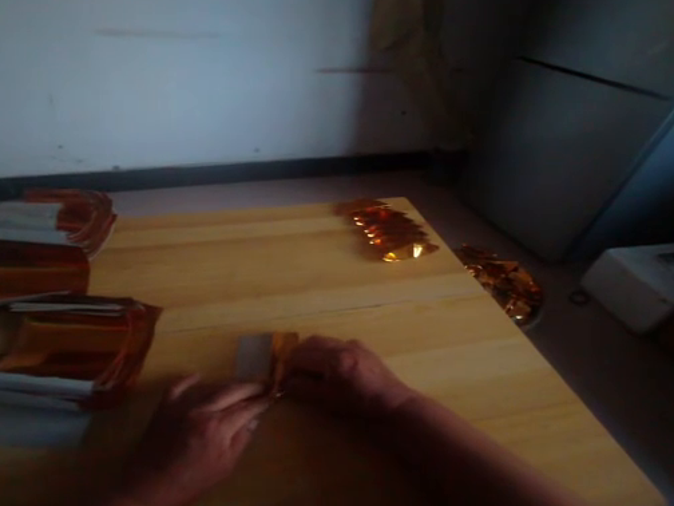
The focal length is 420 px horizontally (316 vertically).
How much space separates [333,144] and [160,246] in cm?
126.3

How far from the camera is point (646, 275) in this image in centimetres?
115.7

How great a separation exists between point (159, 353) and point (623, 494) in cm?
45.8

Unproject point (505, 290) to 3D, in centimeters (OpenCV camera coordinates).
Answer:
(45.1, 12.9, 114.3)

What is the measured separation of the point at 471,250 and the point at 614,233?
0.421 m

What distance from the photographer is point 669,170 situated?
1.052m

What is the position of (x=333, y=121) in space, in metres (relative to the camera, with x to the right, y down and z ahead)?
(-0.012, -0.692, 1.602)

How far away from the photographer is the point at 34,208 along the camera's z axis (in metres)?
0.520

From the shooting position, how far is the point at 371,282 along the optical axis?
1.886ft

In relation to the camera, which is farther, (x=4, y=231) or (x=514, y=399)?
(x=4, y=231)

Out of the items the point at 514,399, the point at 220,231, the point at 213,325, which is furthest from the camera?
the point at 220,231

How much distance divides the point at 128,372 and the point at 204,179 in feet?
5.002

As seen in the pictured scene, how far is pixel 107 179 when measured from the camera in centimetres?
157.1

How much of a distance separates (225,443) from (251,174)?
1695 mm

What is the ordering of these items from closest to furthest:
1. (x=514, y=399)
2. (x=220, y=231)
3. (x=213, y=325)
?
1. (x=514, y=399)
2. (x=213, y=325)
3. (x=220, y=231)

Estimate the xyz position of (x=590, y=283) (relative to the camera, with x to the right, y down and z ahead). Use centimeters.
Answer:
(77.7, 12.1, 130.8)

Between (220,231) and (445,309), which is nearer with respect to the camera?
(445,309)

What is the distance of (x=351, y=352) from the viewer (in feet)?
1.339

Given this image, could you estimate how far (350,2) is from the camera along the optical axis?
1.265 m

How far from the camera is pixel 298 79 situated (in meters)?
1.464

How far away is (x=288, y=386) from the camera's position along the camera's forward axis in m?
0.423

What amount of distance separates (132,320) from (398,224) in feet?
1.392
